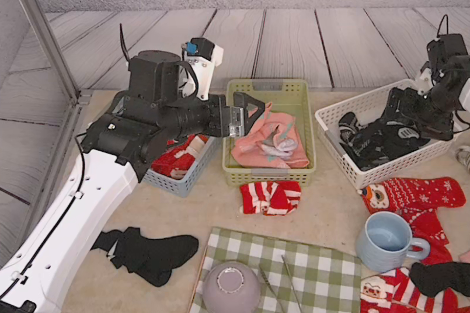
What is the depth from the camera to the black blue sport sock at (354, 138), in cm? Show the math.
True size ≈ 11.1 cm
Edge pixels: (338, 121), (370, 154)
Size in the image = √((370 − 338)² + (154 − 121)²) = 46 px
Focal length ≈ 440 px
Depth = focal length × true size / size in the image = 440 × 11.1 / 46 = 106.2 cm
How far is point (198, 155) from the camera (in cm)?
102.5
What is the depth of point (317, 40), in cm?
115.4
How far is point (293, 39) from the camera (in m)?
1.15
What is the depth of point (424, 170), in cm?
105.7
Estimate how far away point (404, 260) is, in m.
0.91
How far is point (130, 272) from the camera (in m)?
0.89
